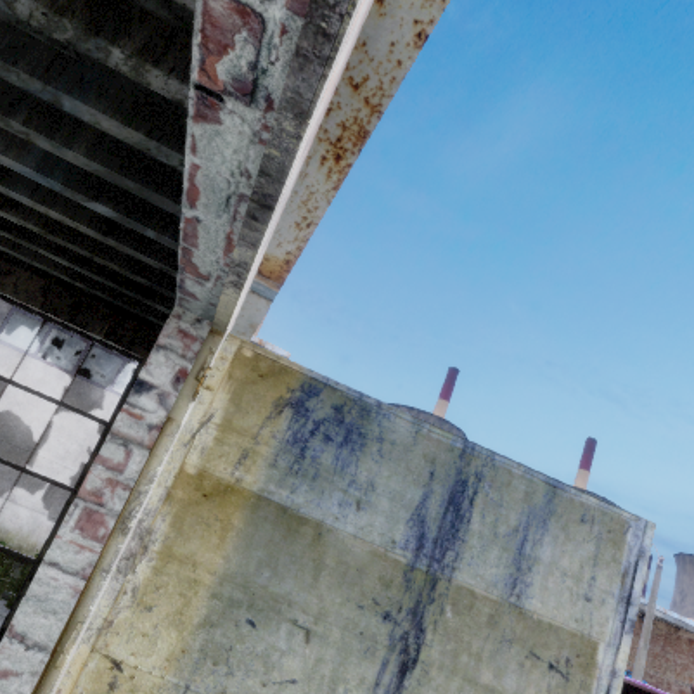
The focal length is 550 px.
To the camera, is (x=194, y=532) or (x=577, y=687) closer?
(x=194, y=532)

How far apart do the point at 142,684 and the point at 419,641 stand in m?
1.38

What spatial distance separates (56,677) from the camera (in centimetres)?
241

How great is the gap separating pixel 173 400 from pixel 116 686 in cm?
138

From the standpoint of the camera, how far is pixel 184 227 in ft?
7.01

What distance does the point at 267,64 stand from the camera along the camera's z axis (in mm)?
1267

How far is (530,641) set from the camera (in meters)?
2.96

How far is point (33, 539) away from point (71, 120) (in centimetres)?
1386

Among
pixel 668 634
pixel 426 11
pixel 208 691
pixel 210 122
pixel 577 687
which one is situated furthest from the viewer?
pixel 668 634

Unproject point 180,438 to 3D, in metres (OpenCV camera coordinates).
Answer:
(-0.88, 0.49, 2.82)

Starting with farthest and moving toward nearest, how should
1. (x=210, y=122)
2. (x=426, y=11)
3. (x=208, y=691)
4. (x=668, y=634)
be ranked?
(x=668, y=634) > (x=208, y=691) > (x=426, y=11) > (x=210, y=122)

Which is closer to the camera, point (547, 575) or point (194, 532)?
point (194, 532)

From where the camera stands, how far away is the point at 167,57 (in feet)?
7.60

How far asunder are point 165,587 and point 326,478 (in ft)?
3.19

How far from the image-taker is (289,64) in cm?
125

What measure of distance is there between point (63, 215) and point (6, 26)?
1625 mm

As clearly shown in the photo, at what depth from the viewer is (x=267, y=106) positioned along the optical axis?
1.38 metres

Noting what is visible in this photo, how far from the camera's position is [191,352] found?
9.82ft

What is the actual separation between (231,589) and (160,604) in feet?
1.14

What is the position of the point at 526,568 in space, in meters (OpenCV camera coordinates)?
(0.98, 1.23, 3.07)

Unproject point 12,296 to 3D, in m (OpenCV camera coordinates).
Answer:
(-3.60, -0.53, 5.74)

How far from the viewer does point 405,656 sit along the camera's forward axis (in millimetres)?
2782

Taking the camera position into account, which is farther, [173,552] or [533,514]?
[533,514]
